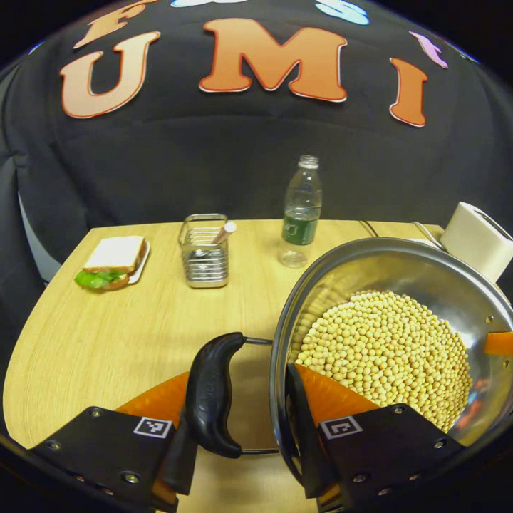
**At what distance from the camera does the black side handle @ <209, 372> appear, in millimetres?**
104 mm.

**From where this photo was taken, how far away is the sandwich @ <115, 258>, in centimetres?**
38 cm.

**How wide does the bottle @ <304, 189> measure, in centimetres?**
6 cm.

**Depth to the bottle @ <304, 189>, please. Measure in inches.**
14 in.

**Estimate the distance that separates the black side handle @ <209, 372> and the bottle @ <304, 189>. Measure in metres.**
0.33 m.

